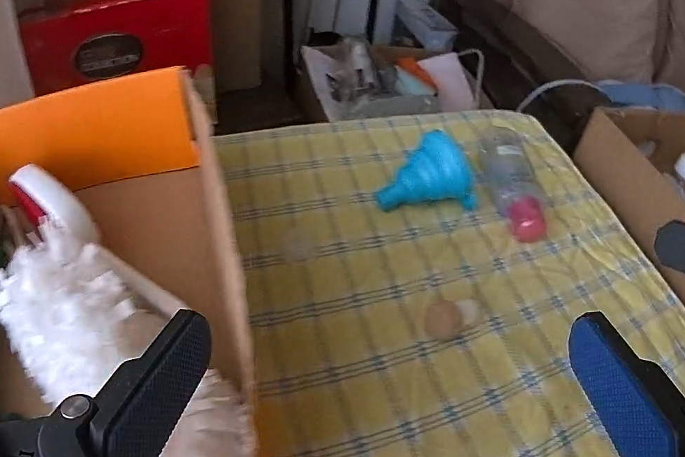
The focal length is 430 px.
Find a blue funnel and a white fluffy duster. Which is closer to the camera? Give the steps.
Blue funnel: at (436, 172), depth ≈ 33.5 cm
White fluffy duster: at (72, 321), depth ≈ 16.1 cm
Compare the depths: 16.1 < 33.5
Closer to the camera: white fluffy duster
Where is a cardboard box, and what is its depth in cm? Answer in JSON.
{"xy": [130, 144], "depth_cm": 30.3}
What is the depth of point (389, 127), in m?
0.435
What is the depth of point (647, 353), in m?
0.275
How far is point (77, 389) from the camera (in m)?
0.146
